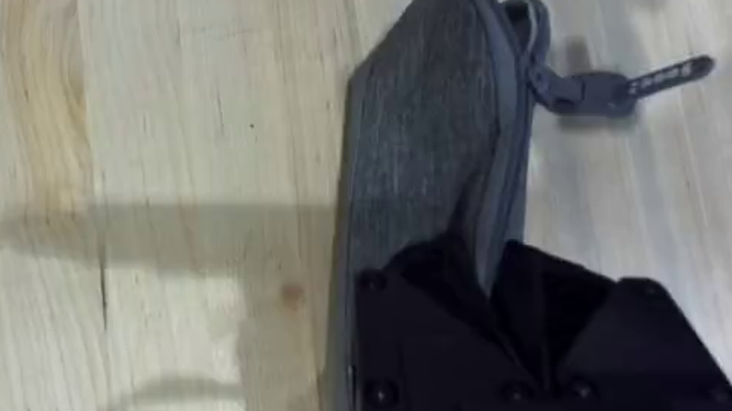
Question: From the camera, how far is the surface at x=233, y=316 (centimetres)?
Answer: It's about 25.4 cm away.

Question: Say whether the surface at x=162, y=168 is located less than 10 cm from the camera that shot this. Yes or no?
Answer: no

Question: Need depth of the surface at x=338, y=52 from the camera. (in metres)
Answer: It's roughly 0.285 m from the lens.

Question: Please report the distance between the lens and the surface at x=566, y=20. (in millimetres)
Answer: About 318 mm.

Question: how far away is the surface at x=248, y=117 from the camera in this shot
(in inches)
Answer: Estimated at 10.6 in.

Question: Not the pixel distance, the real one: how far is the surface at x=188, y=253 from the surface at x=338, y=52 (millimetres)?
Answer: 126 mm or so.

